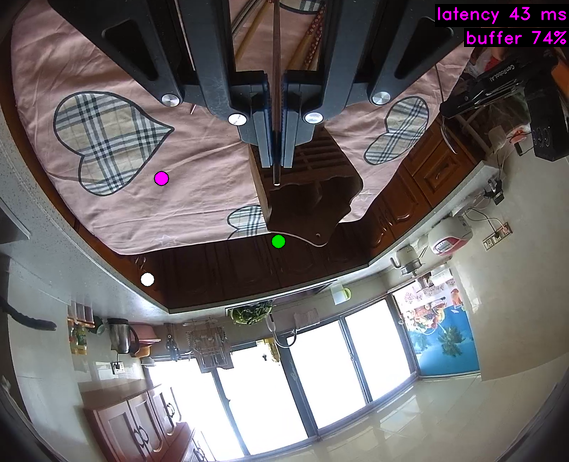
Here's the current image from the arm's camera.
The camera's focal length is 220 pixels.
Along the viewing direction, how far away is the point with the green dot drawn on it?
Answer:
About 150.3 cm.
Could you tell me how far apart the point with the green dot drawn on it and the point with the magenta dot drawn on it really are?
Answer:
About 120.1 cm.
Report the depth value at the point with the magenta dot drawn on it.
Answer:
About 34.3 cm.
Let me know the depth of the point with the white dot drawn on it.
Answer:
About 83.5 cm.
